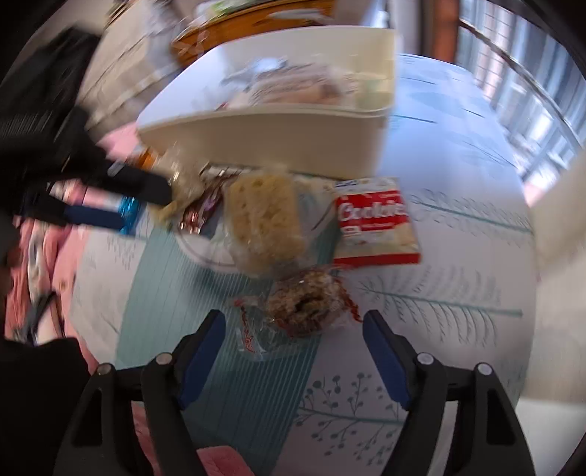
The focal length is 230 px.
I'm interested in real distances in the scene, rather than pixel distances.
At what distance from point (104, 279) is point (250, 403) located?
0.843 feet

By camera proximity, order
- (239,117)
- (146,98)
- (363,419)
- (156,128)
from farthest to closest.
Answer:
(146,98), (156,128), (239,117), (363,419)

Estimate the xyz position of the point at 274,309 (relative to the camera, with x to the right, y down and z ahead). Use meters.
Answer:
(-0.012, 0.046, 0.139)

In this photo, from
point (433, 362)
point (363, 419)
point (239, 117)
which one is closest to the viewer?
point (433, 362)

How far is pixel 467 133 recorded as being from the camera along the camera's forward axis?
7.33 inches

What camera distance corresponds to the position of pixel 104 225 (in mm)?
136

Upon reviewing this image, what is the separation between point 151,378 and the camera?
0.058 m

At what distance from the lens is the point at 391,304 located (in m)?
0.145

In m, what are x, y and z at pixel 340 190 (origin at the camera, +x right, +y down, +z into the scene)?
(0.037, -0.038, 0.175)

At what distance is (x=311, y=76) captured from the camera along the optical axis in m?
0.166

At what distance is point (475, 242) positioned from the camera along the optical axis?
0.144 m

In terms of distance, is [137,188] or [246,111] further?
[246,111]

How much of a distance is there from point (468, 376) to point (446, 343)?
7.8cm

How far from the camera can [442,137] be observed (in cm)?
19.1

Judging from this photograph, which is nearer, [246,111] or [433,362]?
[433,362]

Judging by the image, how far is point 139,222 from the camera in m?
0.247

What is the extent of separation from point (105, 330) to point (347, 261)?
0.298 meters

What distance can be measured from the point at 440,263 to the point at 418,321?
0.047m

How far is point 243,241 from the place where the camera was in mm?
160

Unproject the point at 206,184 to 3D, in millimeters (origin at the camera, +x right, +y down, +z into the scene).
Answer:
(-87, -55, 214)

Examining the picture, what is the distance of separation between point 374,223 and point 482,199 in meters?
0.121

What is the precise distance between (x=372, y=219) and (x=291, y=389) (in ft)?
0.447

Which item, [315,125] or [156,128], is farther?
[156,128]
